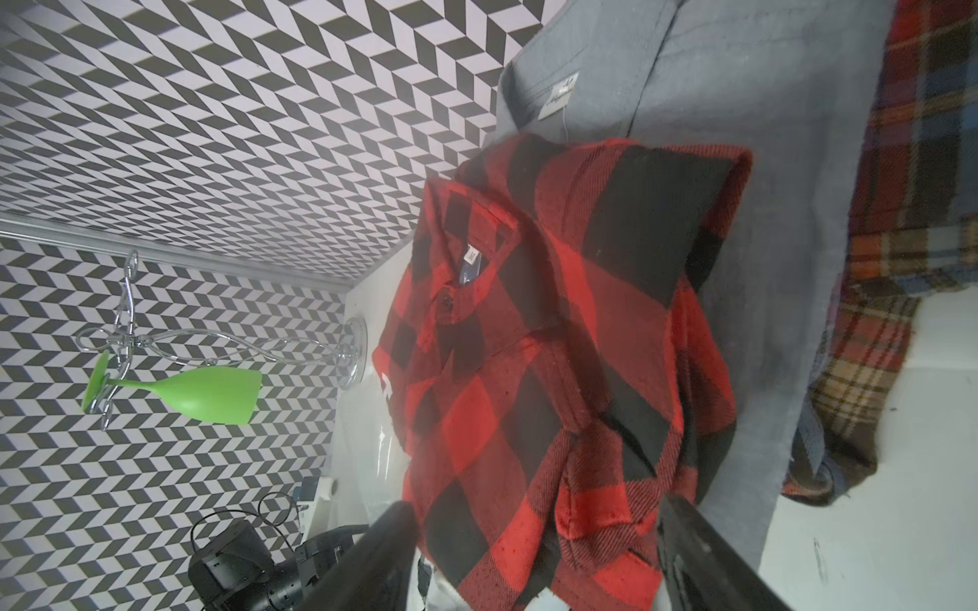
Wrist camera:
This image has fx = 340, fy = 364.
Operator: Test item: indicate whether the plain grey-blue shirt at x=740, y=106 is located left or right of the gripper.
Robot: right
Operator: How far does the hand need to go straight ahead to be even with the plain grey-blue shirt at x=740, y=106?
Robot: about 7.7 cm
